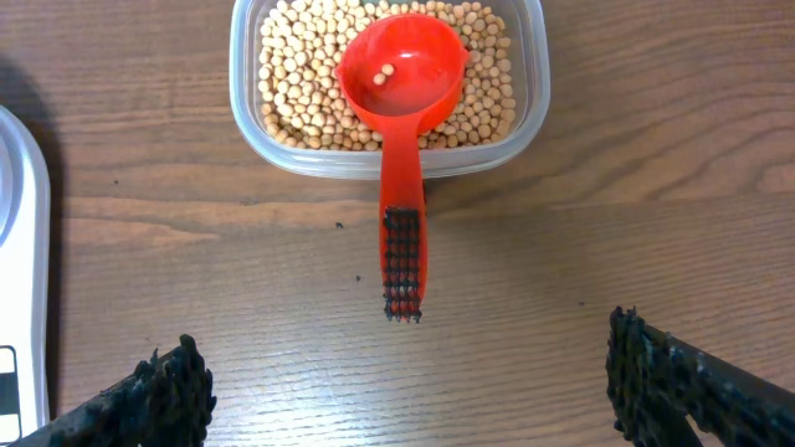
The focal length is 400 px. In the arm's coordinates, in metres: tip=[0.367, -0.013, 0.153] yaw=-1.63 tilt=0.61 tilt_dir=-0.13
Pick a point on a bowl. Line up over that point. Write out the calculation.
Bowl: pixel (311, 162)
Going straight down, the gripper lands at: (381, 323)
Gap right in the image ≈ -0.036 m
Gap up in the image ≈ 0.081 m
Image right, in the arm's axes = (cos(yaw), sin(yaw)) = (cos(-1.63), sin(-1.63)) = (-0.059, -0.998)
Image up, in the arm's axes = (-sin(yaw), cos(yaw)) = (0.998, -0.059)
Move = gap right · image right + gap up · image up = -0.036 · (-0.059, -0.998) + 0.081 · (0.998, -0.059) = (0.083, 0.031) m
Goal = tip + move = (0.367, -0.013) + (0.083, 0.031) = (0.450, 0.018) m
Distance to move = √(0.083² + 0.031²) = 0.089 m
Lined up already (within 0.02 m)? 0.089 ≥ 0.02, so no
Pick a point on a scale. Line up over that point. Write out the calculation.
Scale: pixel (22, 168)
Going straight down, the gripper lands at: (381, 323)
Gap right in the image ≈ -0.212 m
Gap up in the image ≈ 0.090 m
Image right, in the arm's axes = (cos(yaw), sin(yaw)) = (cos(-1.63), sin(-1.63)) = (-0.059, -0.998)
Image up, in the arm's axes = (-sin(yaw), cos(yaw)) = (0.998, -0.059)
Move = gap right · image right + gap up · image up = -0.212 · (-0.059, -0.998) + 0.090 · (0.998, -0.059) = (0.102, 0.206) m
Goal = tip + move = (0.367, -0.013) + (0.102, 0.206) = (0.469, 0.193) m
Distance to move = √(0.102² + 0.206²) = 0.230 m
Lined up already (within 0.02 m)? 0.230 ≥ 0.02, so no
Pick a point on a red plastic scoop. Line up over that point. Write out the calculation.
Red plastic scoop: pixel (410, 42)
Going straight down, the gripper lands at: (381, 323)
Gap right in the image ≈ 0.014 m
Gap up in the image ≈ 0.157 m
Image right, in the arm's axes = (cos(yaw), sin(yaw)) = (cos(-1.63), sin(-1.63)) = (-0.059, -0.998)
Image up, in the arm's axes = (-sin(yaw), cos(yaw)) = (0.998, -0.059)
Move = gap right · image right + gap up · image up = 0.014 · (-0.059, -0.998) + 0.157 · (0.998, -0.059) = (0.156, -0.023) m
Goal = tip + move = (0.367, -0.013) + (0.156, -0.023) = (0.523, -0.036) m
Distance to move = √(0.156² + (-0.023)²) = 0.158 m
Lined up already (within 0.02 m)? 0.158 ≥ 0.02, so no
